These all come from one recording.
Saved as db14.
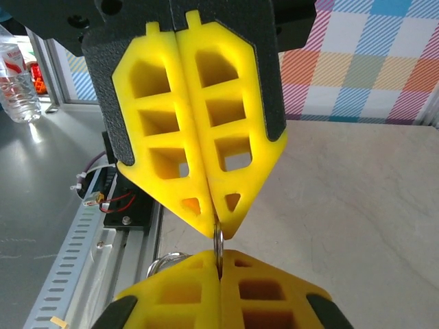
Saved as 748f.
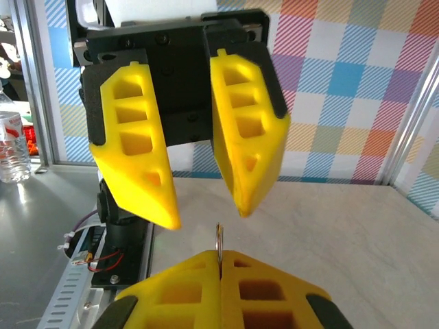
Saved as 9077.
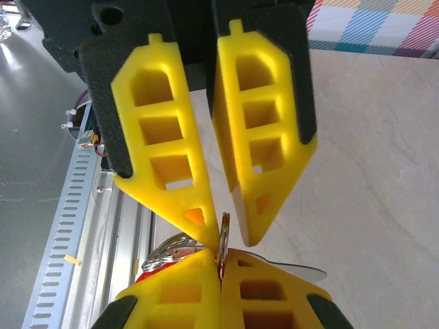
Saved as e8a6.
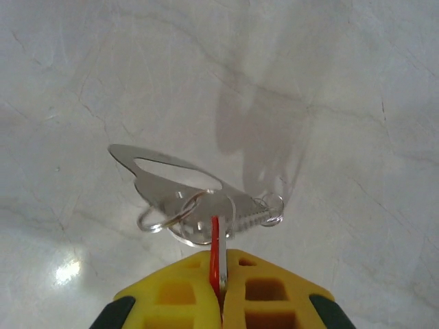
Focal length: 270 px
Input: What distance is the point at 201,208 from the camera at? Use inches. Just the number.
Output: 9.3
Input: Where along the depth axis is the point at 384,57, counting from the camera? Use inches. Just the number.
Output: 9.9
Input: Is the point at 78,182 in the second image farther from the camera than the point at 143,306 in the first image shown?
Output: Yes.
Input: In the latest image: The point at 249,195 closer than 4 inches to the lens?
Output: No.
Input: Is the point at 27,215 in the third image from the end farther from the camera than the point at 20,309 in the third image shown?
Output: Yes.
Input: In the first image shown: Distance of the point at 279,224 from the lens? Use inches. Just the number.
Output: 17.2
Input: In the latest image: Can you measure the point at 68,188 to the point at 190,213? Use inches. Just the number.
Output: 4.5
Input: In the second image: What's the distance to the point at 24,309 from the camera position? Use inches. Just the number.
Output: 14.4
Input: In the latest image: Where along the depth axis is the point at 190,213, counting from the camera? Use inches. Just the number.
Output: 9.3
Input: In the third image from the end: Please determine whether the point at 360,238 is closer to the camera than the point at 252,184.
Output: No.
